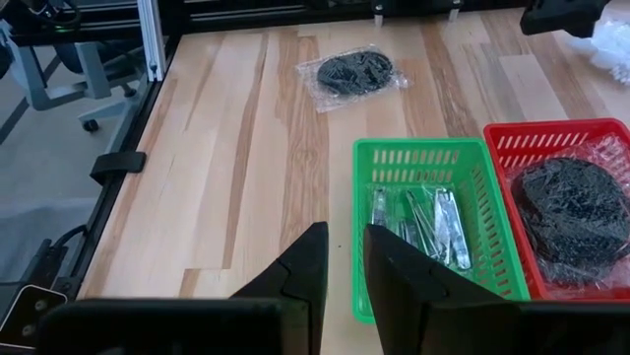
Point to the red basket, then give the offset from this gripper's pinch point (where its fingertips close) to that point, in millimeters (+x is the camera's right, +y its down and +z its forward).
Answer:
[577, 201], offset (200, -1, 144)

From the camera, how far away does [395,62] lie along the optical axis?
16.82 inches

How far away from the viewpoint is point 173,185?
35.2 cm

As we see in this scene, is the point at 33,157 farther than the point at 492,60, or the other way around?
the point at 33,157

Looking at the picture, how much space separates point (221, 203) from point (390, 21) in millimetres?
367

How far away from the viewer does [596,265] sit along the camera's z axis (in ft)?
0.778

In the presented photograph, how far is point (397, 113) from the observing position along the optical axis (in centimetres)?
37.7

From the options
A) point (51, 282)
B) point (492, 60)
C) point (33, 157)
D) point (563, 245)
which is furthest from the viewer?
point (33, 157)

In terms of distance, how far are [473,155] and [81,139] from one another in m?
1.986

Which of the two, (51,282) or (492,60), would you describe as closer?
(51,282)

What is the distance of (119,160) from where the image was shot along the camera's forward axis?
36.8 cm

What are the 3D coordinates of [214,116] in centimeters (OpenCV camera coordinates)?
(-12.6, -7.9, 40.4)

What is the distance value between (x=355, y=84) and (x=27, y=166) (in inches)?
76.86

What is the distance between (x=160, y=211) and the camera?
33.5 centimetres

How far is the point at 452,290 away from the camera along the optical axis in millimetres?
62

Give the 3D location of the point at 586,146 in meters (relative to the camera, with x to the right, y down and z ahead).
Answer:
(0.240, -0.029, 0.280)

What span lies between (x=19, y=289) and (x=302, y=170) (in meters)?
0.257

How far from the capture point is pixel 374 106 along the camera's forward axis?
0.388 meters
